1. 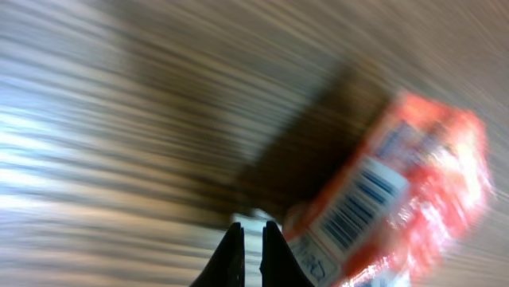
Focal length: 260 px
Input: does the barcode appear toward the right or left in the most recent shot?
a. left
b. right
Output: b
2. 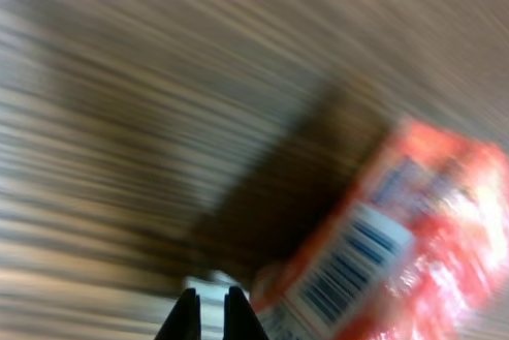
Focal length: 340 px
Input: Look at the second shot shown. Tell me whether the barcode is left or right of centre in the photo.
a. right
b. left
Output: a
